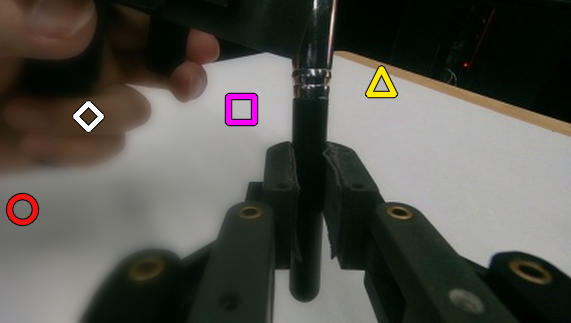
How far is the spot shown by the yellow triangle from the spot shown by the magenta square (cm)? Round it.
21cm.
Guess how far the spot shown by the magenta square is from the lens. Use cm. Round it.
33cm.
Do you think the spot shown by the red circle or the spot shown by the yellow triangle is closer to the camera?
The spot shown by the red circle.
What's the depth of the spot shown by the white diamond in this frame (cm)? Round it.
13cm.
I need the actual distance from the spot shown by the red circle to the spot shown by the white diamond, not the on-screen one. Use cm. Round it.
12cm.
